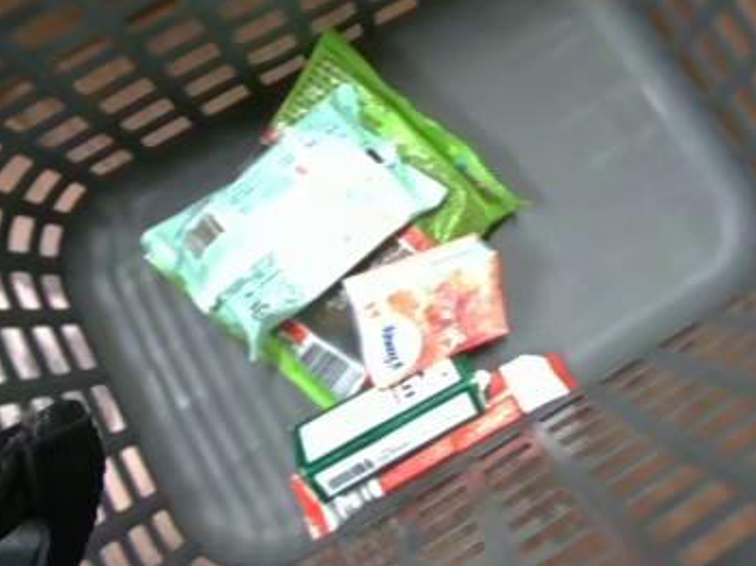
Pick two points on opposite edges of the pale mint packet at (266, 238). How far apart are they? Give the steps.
True span: about 12.1 cm
Endpoints: (195, 298), (385, 140)
Span in the image = sqrt((385 - 195)^2 + (298 - 140)^2) = 247 px
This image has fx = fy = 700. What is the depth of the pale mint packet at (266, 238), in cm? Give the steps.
Distance from the camera = focal length * true span / span in the image = 700 * 12.1 / 247 = 34.3 cm
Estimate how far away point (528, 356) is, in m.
0.373
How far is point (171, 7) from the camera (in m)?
0.283
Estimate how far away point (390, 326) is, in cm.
33.1
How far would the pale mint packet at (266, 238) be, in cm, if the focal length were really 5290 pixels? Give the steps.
Distance from the camera = focal length * true span / span in the image = 5290 * 12.1 / 247 = 259.1 cm
